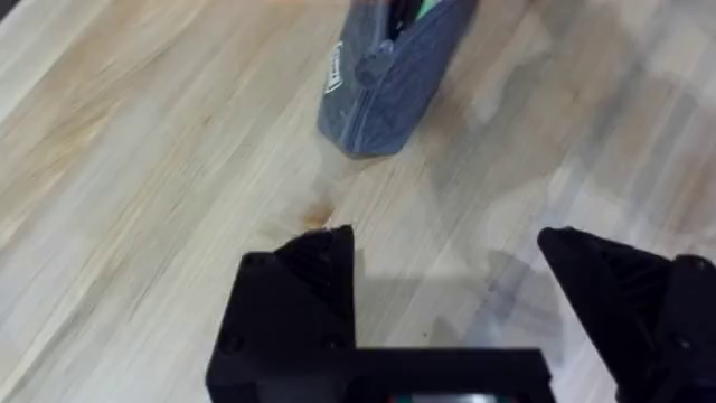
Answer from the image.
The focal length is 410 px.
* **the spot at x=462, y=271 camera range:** 12.5 in.
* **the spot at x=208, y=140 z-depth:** 14.4 in.
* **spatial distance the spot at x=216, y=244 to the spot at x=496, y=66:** 11.3 in.
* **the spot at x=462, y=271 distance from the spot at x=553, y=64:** 7.9 in.
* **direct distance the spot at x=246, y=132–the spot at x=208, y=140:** 1.4 in.
